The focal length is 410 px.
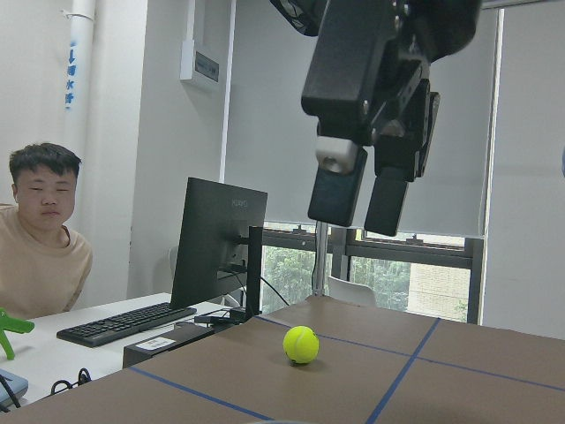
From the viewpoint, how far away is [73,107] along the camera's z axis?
2.211 meters

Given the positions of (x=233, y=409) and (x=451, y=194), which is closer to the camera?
(x=233, y=409)

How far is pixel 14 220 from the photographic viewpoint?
1.230 meters

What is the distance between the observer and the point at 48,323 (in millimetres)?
1190

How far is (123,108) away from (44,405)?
76.89 inches

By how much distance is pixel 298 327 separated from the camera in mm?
782

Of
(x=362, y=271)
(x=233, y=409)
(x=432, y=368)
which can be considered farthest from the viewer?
(x=362, y=271)

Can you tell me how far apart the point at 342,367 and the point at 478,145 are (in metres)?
1.930

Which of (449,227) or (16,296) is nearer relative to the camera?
(16,296)

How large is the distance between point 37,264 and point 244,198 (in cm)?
67.3

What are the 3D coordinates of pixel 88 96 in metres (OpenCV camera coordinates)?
(-1.077, -0.650, 2.275)

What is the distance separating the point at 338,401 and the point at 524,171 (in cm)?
199.4

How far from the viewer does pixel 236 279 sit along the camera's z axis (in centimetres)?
123.7

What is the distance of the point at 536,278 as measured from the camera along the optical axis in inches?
83.18

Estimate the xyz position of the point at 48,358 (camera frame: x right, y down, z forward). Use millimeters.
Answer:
(-545, 335, 948)

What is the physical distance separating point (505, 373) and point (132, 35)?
227.6 cm

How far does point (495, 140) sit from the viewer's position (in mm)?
2206

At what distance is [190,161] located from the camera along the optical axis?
8.457 feet

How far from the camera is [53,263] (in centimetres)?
130.1

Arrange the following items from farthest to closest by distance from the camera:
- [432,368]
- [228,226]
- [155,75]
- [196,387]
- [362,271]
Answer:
[362,271], [155,75], [228,226], [432,368], [196,387]

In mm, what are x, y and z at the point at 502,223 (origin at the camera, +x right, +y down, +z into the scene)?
(1174, 49, 2183)

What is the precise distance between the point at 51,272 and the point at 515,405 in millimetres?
1284

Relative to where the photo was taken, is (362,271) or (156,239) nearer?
(156,239)
